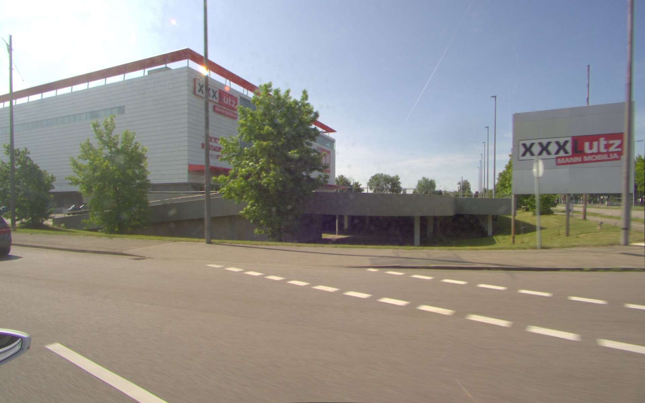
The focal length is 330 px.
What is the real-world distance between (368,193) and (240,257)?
1044 centimetres

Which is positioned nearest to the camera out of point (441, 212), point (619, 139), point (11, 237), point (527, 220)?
point (11, 237)

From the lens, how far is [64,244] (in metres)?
12.6

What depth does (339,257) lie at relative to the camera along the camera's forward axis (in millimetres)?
9862

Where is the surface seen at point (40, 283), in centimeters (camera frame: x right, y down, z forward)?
(-567, 146, 662)

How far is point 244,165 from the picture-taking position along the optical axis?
57.0 ft

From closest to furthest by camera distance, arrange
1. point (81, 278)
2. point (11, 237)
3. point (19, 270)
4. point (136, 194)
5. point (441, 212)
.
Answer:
point (81, 278)
point (19, 270)
point (11, 237)
point (441, 212)
point (136, 194)

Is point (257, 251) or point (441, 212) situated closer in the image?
point (257, 251)

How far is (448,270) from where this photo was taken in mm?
8182

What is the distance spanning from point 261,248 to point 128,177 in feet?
52.8

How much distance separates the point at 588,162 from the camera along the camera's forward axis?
1635cm

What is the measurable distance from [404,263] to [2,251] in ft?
44.1

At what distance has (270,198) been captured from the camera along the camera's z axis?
54.7 ft

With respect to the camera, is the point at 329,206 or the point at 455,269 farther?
the point at 329,206

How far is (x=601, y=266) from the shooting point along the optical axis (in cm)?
809

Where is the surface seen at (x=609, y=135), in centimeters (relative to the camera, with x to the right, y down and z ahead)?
(1387, -337, 1598)

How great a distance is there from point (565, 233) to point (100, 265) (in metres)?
22.7

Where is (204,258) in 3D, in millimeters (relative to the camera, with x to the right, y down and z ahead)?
(-3581, 1493, 9988)

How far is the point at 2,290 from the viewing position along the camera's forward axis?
238 inches

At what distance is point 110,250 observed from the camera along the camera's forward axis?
440 inches

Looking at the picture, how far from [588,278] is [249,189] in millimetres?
13599

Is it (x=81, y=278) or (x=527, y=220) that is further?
(x=527, y=220)

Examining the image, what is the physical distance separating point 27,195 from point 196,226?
15591 millimetres
